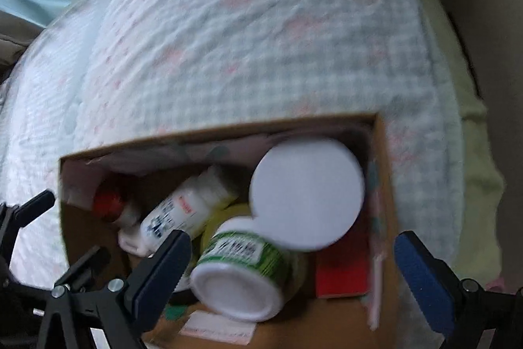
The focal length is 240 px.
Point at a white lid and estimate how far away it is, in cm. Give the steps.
Position in the image: (307, 188)
Endpoints: (249, 194), (364, 194)
Size in pixels = 364 - 249 = 115 px
True size: about 6.8 cm
Distance = focal length * true size / size in pixels = 240 * 6.8 / 115 = 14.2 cm
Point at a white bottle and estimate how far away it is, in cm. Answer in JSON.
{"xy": [187, 209], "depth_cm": 19.2}
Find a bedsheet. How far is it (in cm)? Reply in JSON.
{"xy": [294, 14], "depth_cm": 24.5}
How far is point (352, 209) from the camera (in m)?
0.134
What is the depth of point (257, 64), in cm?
24.4
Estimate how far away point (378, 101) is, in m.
0.220
